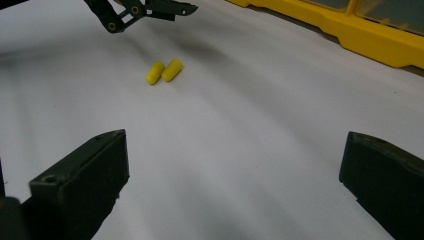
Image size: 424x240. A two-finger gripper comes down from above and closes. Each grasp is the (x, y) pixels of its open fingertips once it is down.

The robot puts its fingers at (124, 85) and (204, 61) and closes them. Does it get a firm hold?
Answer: Yes

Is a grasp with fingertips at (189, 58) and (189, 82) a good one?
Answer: No

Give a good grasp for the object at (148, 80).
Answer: [[164, 63], [166, 87]]

